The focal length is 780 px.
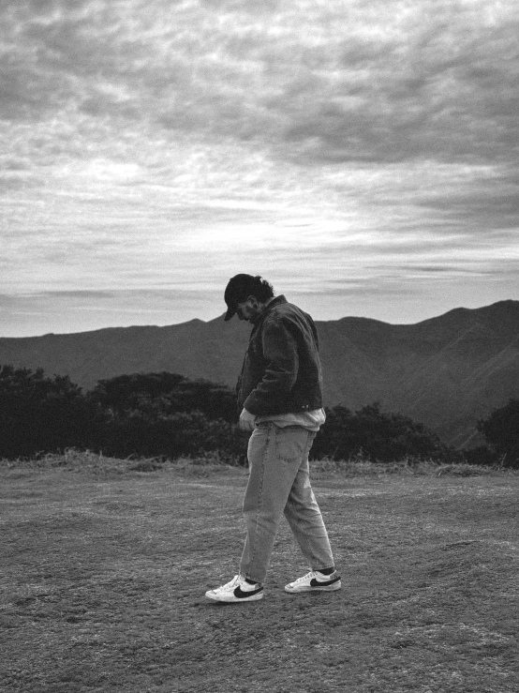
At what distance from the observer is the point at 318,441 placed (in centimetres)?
2081

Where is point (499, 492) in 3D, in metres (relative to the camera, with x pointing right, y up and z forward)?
(2.53, -1.54, 8.23)

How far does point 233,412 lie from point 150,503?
19.8m

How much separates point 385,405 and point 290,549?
50.0 m

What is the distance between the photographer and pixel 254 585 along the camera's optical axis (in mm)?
4520

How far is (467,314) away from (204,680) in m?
73.3

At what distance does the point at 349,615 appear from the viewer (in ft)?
13.6

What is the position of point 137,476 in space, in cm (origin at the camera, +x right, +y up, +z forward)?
(-165, -176, 1054)

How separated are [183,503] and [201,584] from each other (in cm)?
312

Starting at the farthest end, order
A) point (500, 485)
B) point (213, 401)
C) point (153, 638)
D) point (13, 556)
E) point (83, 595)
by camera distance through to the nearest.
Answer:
point (213, 401)
point (500, 485)
point (13, 556)
point (83, 595)
point (153, 638)

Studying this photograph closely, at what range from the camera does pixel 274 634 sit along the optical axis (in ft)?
12.9

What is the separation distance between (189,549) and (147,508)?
1862 mm

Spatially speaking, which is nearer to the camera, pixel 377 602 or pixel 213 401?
pixel 377 602

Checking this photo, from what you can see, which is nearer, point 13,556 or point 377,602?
point 377,602

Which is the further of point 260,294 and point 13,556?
point 13,556

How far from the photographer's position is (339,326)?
233 ft

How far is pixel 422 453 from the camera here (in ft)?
67.4

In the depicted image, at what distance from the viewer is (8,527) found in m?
6.76

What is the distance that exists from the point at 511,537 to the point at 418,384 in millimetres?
55032

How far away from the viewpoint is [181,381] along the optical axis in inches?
1284

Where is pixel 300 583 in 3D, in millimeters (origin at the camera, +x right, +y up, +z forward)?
(243, -1415, 4664)

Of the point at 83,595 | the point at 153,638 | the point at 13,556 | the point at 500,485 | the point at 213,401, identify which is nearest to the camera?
the point at 153,638

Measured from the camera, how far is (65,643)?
404 cm
